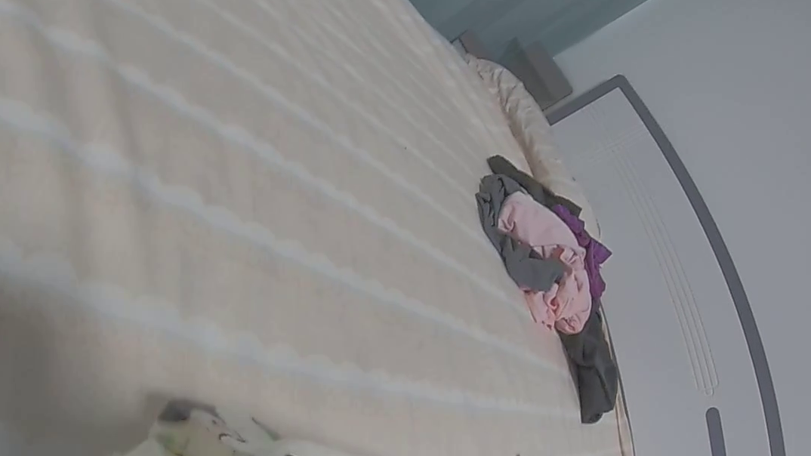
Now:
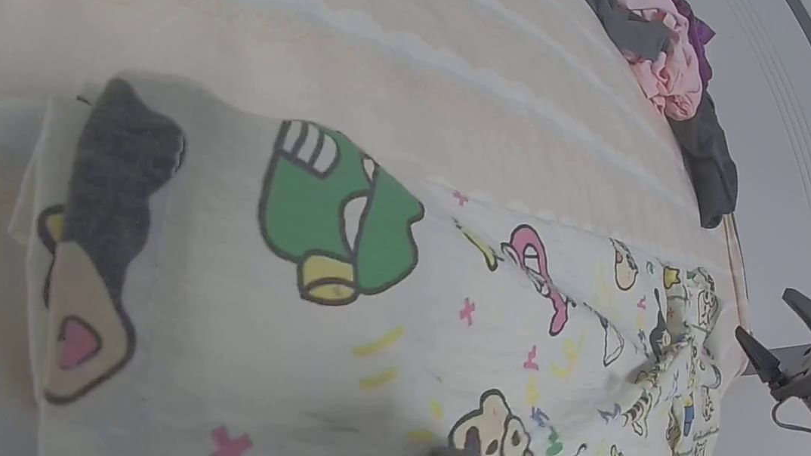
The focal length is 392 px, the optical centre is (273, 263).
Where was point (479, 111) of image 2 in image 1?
[361, 411]
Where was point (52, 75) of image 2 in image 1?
[80, 425]
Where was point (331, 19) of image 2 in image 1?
[263, 360]
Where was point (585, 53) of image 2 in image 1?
[476, 308]
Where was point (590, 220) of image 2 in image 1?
out of view
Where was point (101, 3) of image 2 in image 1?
[112, 363]
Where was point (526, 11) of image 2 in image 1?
[426, 291]
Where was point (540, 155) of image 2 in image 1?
[407, 431]
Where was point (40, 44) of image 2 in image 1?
[72, 399]
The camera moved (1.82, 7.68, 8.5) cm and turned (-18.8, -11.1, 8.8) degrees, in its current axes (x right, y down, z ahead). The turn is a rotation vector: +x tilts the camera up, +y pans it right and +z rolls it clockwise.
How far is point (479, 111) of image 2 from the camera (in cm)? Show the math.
In image 1: (361, 411)
Lens distortion: too large to triangulate
Estimated depth ≈ 17.1 cm
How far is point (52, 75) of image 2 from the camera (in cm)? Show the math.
In image 1: (80, 425)
Lens distortion: too large to triangulate
Estimated depth ≈ 9.3 cm
